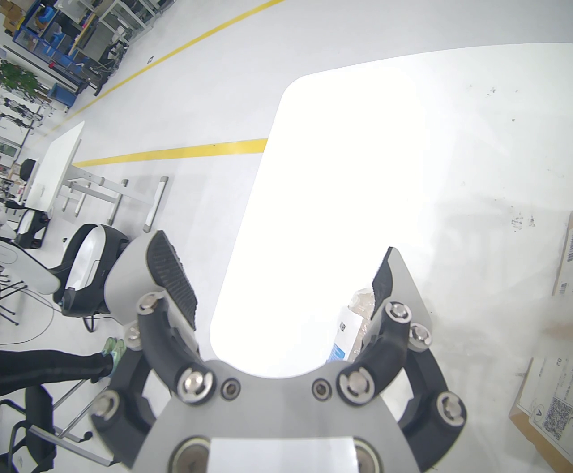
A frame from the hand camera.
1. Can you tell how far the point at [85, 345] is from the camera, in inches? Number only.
66.8
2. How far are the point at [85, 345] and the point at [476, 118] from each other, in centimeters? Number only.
261.2
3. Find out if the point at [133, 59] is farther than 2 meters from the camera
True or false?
True.
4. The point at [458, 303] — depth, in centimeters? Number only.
24.1
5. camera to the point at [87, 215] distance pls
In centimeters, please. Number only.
233.0
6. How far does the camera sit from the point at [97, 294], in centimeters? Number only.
145.3
